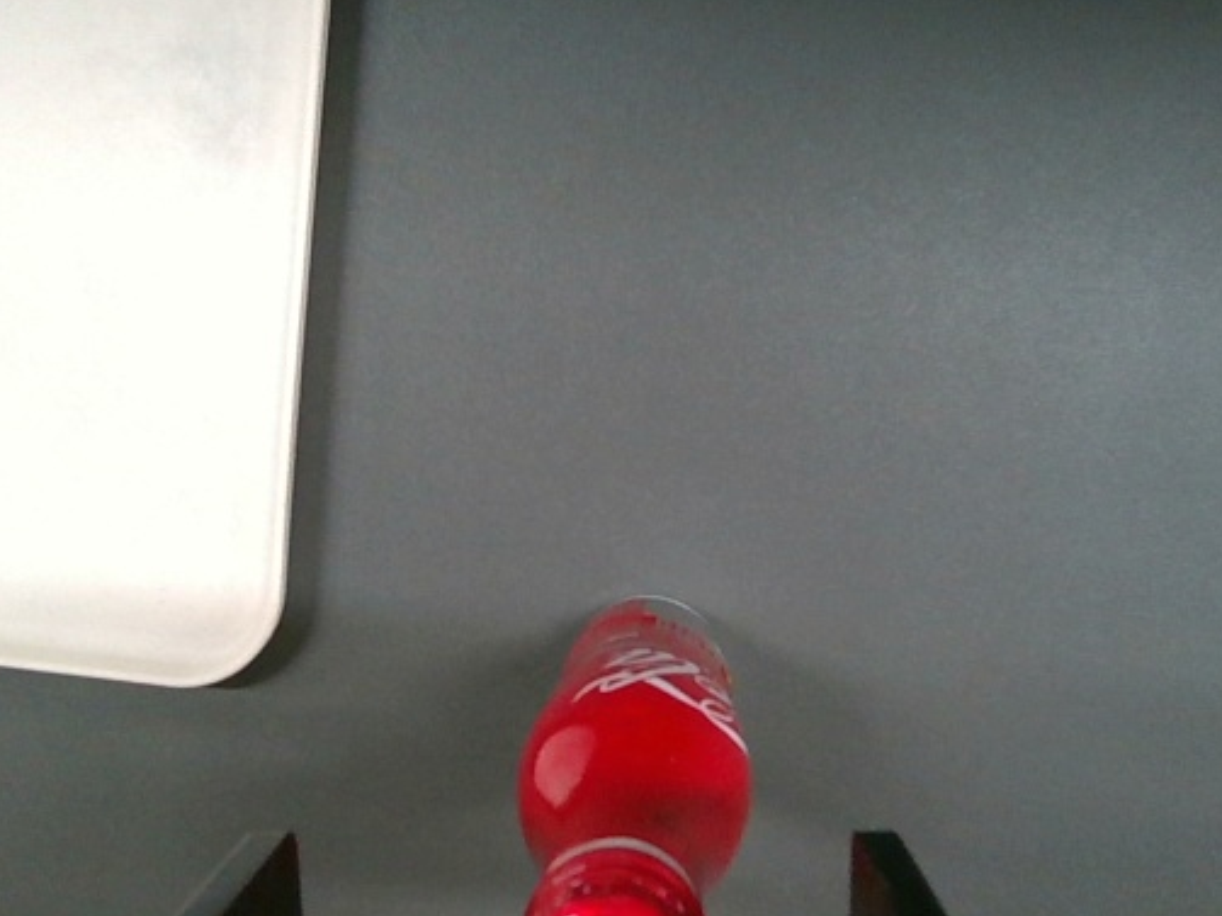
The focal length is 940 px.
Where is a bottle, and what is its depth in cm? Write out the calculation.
Location: (637, 781)
Edge pixels: (525, 834), (739, 837)
Apparent size = sqrt((739 - 525)^2 + (837 - 834)^2) = 214 px
Physical size: about 4.3 cm
Depth = focal length * physical size / apparent size = 940 * 4.3 / 214 = 18.9 cm
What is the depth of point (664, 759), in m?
0.182
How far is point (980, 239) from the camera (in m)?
0.299
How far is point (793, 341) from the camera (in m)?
0.303
